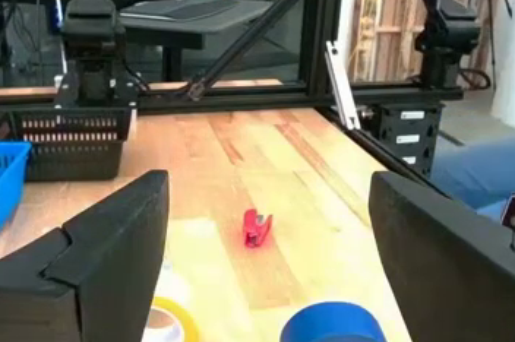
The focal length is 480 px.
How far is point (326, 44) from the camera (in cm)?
76.8
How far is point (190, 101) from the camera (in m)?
0.763
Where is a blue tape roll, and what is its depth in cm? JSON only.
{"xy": [334, 325], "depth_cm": 26.2}
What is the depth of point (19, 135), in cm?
61.5
